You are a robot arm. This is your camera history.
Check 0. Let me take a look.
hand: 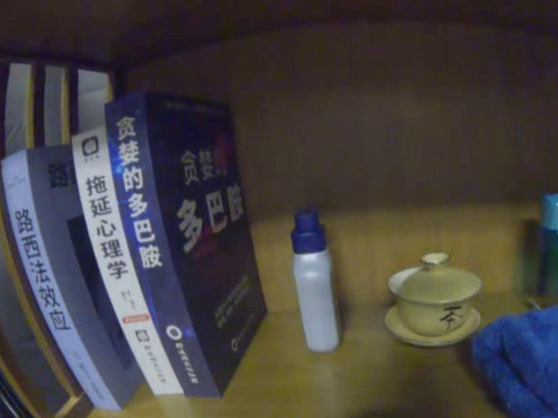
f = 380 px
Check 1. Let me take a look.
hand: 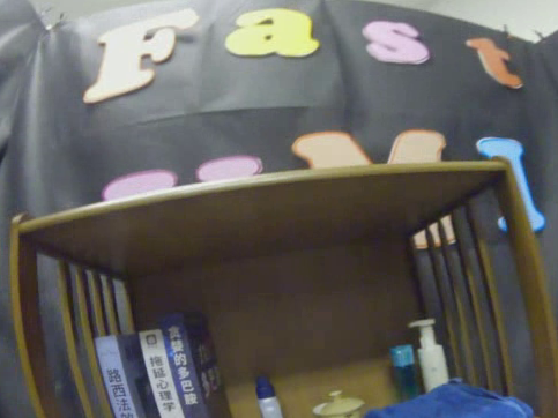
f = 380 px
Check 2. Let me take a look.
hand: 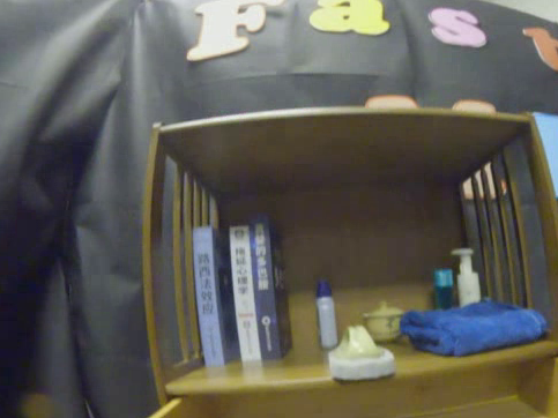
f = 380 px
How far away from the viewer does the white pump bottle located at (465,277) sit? 665 millimetres
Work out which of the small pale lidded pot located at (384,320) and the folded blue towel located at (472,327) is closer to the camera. the folded blue towel
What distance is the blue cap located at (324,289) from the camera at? 690 millimetres
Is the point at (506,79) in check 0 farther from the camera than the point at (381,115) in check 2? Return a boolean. false
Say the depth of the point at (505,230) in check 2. 574 millimetres
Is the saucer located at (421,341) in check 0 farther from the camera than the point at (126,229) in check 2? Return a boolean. false
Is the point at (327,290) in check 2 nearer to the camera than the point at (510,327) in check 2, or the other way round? the point at (510,327) in check 2
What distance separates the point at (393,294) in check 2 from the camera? 762 millimetres
